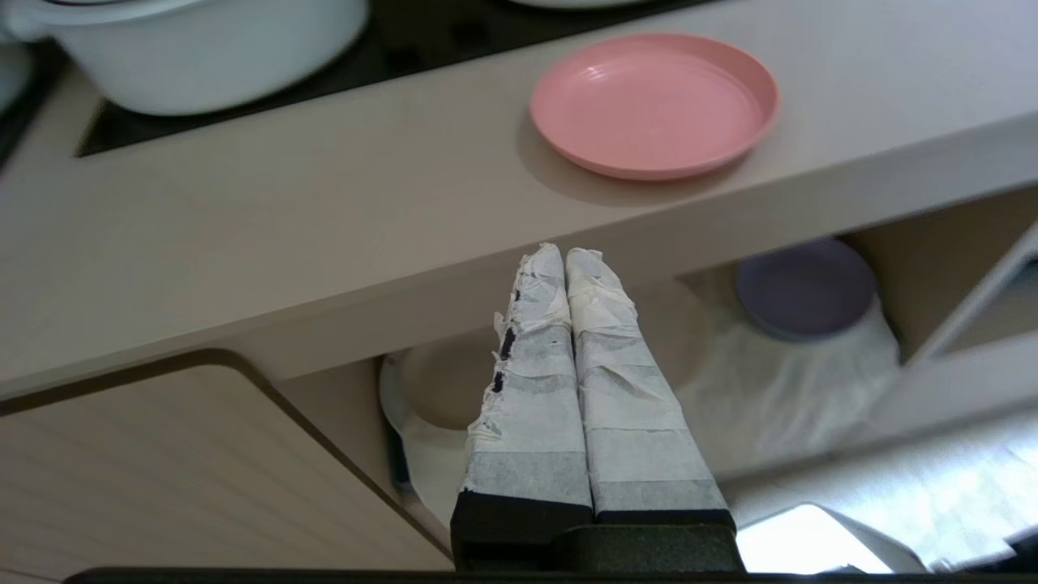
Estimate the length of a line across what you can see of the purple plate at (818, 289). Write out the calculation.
Physical size ≈ 20.1 cm
Edges: (743, 310), (874, 275)
Size in pixels = sqrt((874 - 743)^2 + (310 - 275)^2) = 136 px
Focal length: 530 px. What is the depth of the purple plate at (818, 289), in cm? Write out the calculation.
Depth = focal length * physical size / size in pixels = 530 * 20.1 / 136 = 78.3 cm
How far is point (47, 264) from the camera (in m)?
0.438
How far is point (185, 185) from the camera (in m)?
0.481
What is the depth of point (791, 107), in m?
0.441
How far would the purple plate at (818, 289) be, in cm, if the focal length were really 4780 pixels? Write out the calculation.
Depth = focal length * physical size / size in pixels = 4780 * 20.1 / 136 = 706.5 cm
